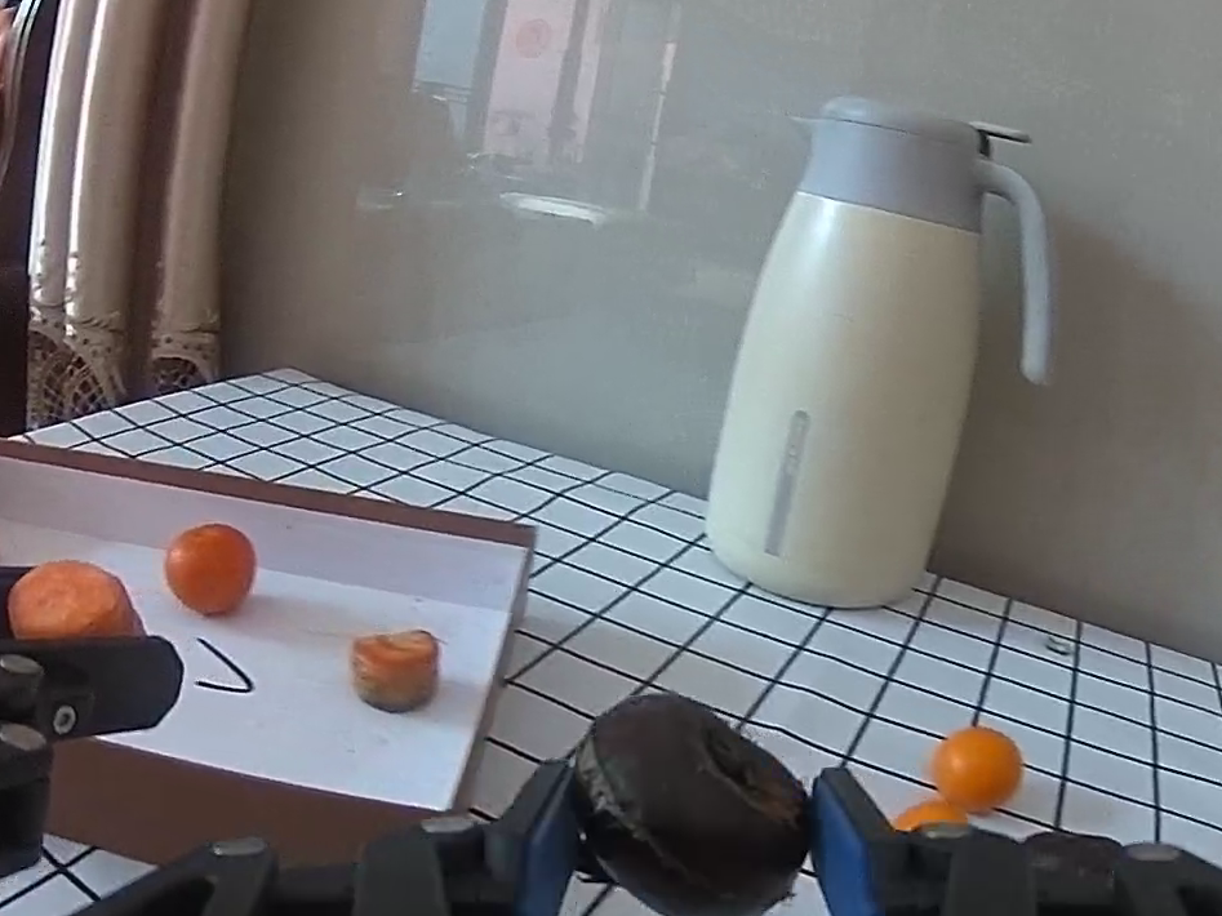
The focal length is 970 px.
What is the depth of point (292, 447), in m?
0.62
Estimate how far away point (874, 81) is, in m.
0.56
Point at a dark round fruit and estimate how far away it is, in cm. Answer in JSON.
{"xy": [692, 827], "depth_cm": 12.7}
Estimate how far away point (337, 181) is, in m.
0.74
